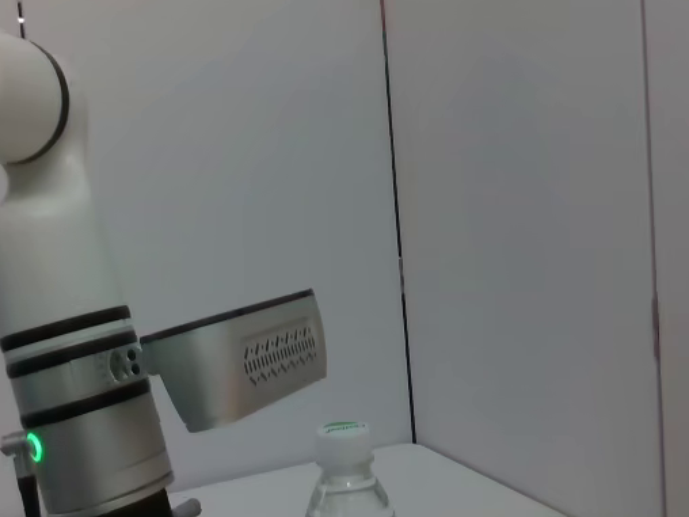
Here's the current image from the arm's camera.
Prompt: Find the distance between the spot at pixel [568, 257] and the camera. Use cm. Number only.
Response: 72.5

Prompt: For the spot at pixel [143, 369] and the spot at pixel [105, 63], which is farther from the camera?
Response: spot at pixel [105, 63]

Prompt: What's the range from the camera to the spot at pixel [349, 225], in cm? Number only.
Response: 97.4

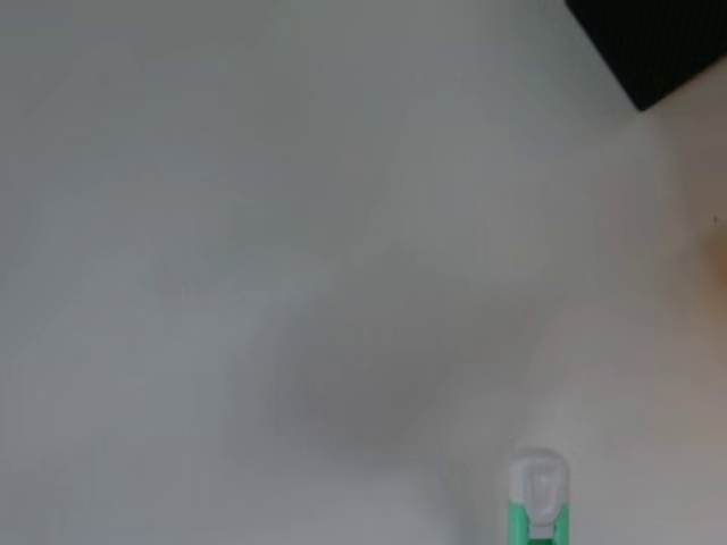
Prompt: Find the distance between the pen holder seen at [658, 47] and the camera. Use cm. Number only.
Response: 22.3

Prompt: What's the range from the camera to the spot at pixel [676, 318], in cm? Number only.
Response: 22.9

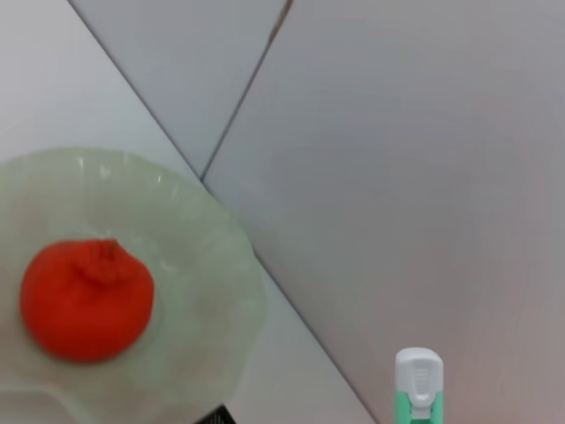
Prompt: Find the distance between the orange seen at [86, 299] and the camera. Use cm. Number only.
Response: 33.6

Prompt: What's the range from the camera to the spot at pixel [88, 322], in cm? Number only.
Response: 33.5

